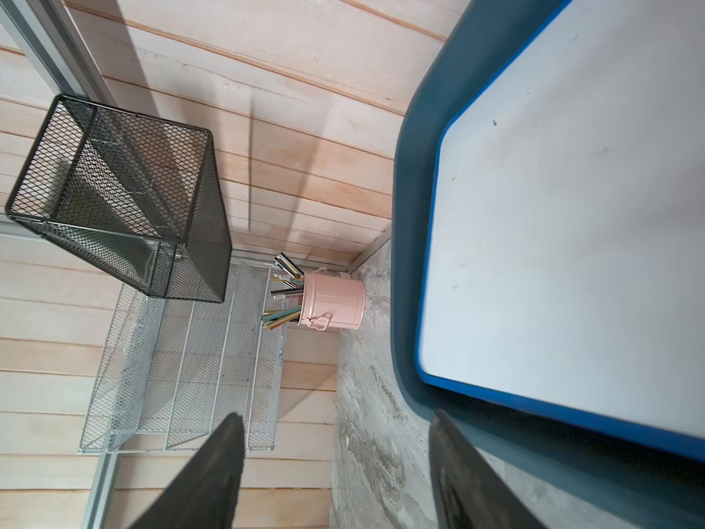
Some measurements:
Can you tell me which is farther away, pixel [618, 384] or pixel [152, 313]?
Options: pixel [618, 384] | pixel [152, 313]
pixel [152, 313]
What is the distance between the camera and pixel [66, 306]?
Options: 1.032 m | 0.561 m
0.561 m
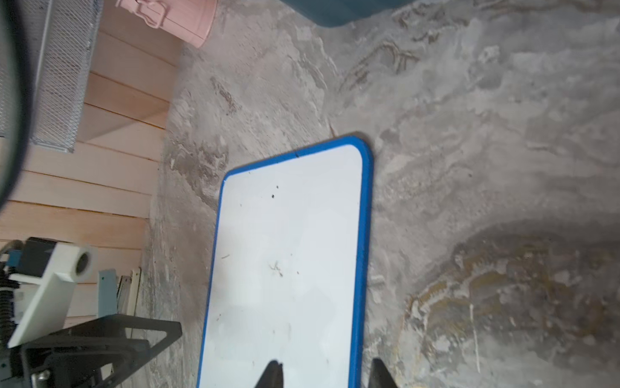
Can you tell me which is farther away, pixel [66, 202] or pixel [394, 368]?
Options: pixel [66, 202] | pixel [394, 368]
pixel [66, 202]
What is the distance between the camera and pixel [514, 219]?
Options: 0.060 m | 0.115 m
0.115 m
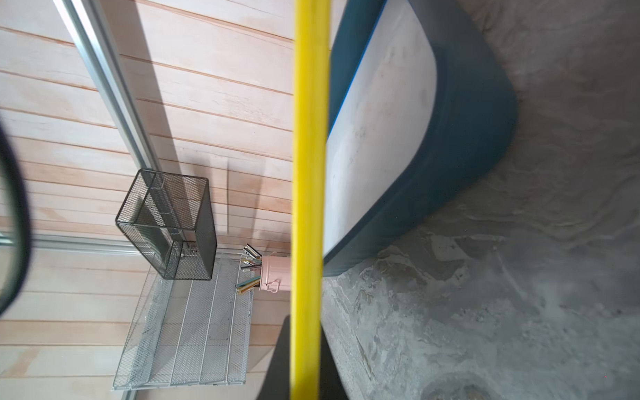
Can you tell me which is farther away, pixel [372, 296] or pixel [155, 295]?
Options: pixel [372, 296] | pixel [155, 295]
pixel [155, 295]
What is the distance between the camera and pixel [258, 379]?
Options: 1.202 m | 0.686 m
0.686 m
